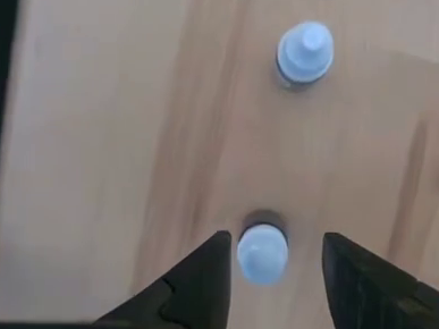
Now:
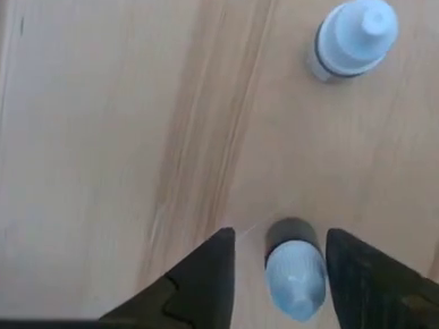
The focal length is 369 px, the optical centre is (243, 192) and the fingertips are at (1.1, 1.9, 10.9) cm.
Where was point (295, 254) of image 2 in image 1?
[264, 235]
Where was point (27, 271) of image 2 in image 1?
[39, 264]
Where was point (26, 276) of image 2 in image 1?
[38, 268]
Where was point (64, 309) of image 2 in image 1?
[70, 298]
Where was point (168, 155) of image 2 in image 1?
[160, 159]
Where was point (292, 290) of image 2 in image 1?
[255, 259]
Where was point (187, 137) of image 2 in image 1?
[176, 142]
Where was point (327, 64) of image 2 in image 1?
[285, 73]
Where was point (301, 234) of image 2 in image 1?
[269, 221]
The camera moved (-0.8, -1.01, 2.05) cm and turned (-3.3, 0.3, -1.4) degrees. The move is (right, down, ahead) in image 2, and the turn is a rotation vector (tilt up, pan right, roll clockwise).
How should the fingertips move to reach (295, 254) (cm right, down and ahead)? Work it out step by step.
Same point in image 1: (264, 235)
Lens distortion: small
Corrected for the turn = (264, 235) rotated by (3.3, -0.3, 1.4) degrees = (261, 214)
Shift in y = 214 − 254 = -40 px
Pixels from centre = 214 − 192 = 22 px
Depth = (focal length × move down − pixels from centre × move ahead) / shift = (369 × (-1.01) − 22 × 2.05) / (-40) = (-372.69 − 45.1) / (-40) = -417.79 / (-40) = 10.4 cm
Right of the camera = (x − centre x) × depth / focal length = (295 − 243) × 10.4 / 369 = 1.5 cm
Down from the camera = (y − centre y) × depth / focal length = (254 − 192) × 10.4 / 369 = 1.7 cm
Offset = (right, down, depth) − fingertips = (1.5, 1.7, 10.4) − (1.1, 1.9, 10.9) = (0.4, -0.2, -0.5) cm
Between the fingers? yes
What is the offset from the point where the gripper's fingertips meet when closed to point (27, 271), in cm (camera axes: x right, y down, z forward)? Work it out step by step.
Same point in image 1: (39, 264)
Lens distortion: small
Corrected for the turn = (39, 264) rotated by (3.3, -0.3, 1.4) degrees = (37, 237)
Shift in y = 237 − 271 = -34 px
Pixels from centre = 237 − 192 = 45 px
Depth = (focal length × move down − pixels from centre × move ahead) / shift = (369 × (-1.01) − 45 × 2.05) / (-34) = (-372.69 − 92.25) / (-34) = -464.94 / (-34) = 13.7 cm
Right of the camera = (x − centre x) × depth / focal length = (27 − 243) × 13.7 / 369 = -8.0 cm
Down from the camera = (y − centre y) × depth / focal length = (271 − 192) × 13.7 / 369 = 2.9 cm
Offset = (right, down, depth) − fingertips = (-8.0, 2.9, 13.7) − (1.1, 1.9, 10.9) = (-9.1, 1.0, 2.8) cm
Between the fingers? no
